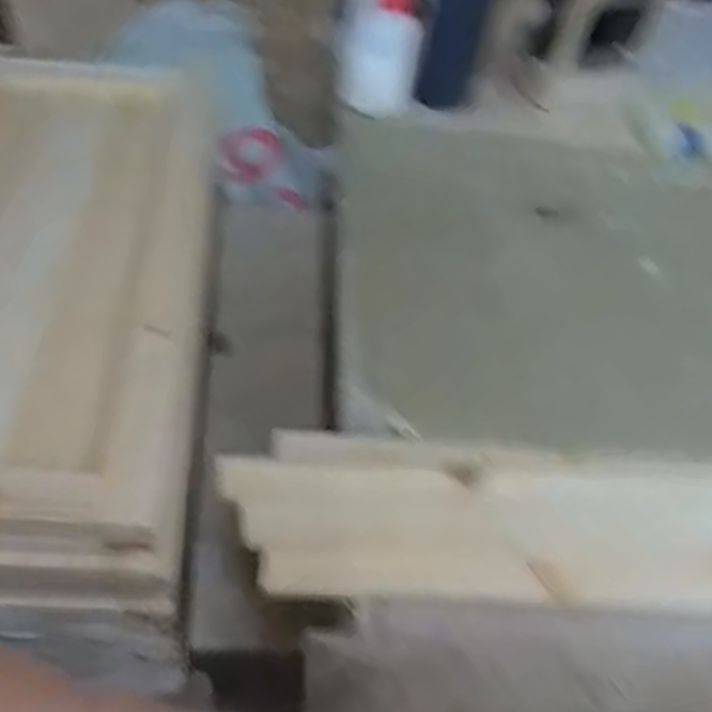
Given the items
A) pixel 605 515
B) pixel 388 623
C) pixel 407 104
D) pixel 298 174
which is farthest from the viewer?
pixel 298 174

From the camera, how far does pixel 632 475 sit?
1.738ft

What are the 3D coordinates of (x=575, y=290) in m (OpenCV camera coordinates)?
(0.193, -0.058, 0.707)

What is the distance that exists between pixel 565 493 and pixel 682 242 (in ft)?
1.08

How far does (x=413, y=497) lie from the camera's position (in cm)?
50.2

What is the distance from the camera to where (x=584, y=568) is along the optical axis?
0.48m

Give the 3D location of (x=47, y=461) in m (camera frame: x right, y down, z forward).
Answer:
(-0.154, 0.053, 0.391)

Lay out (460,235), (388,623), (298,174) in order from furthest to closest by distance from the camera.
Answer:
(298,174) > (460,235) > (388,623)

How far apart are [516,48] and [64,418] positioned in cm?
64.0

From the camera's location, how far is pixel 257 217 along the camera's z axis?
1.11 m

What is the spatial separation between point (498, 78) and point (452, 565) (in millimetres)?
569

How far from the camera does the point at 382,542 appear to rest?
18.92 inches

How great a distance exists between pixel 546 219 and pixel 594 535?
314mm

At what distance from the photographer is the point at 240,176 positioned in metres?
1.12

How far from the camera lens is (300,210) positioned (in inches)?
44.30

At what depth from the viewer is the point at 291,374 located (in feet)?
2.84

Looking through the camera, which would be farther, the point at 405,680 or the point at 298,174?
the point at 298,174

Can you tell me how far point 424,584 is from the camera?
1.545ft

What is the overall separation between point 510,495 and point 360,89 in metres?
0.47

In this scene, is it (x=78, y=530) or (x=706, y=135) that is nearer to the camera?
(x=78, y=530)

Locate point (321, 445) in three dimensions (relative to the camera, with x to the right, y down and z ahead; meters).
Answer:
(-0.023, 0.058, 0.523)

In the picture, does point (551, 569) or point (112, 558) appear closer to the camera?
point (112, 558)

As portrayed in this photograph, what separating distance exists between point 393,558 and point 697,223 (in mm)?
453
